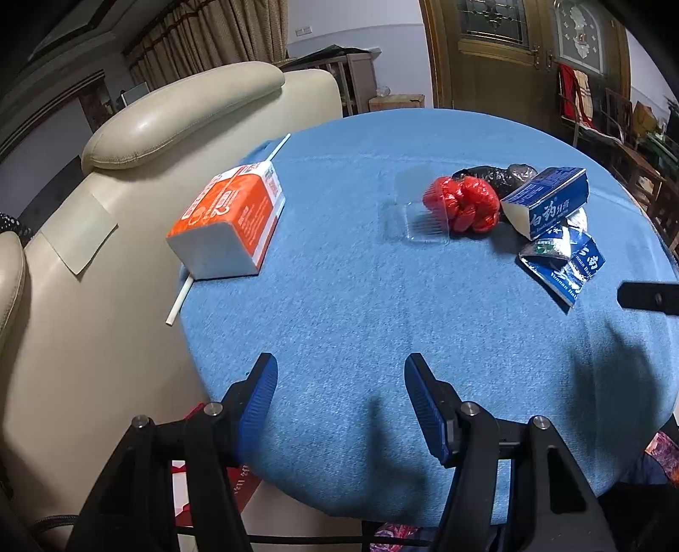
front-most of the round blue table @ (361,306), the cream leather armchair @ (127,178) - the round blue table
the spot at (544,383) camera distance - 0.135 meters
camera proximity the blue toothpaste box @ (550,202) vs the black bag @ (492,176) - the blue toothpaste box
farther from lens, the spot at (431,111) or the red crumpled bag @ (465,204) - the spot at (431,111)
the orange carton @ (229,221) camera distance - 0.216 meters
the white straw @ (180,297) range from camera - 0.260 meters
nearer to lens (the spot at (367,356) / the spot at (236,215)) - the spot at (367,356)
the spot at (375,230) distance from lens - 0.269 meters
